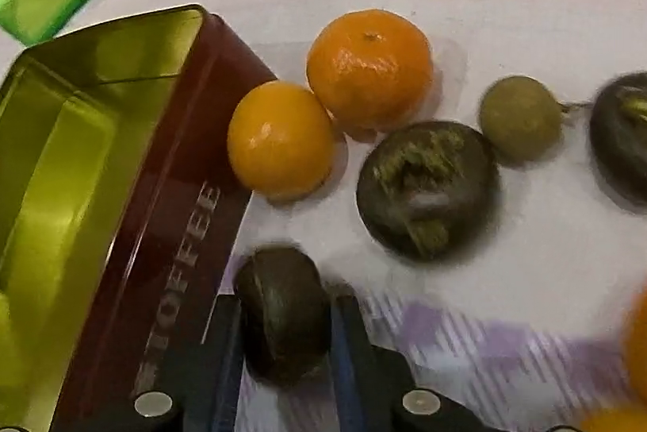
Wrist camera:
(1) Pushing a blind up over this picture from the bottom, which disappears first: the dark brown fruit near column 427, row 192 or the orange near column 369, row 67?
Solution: The dark brown fruit
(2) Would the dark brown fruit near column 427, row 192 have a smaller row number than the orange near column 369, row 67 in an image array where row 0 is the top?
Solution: No
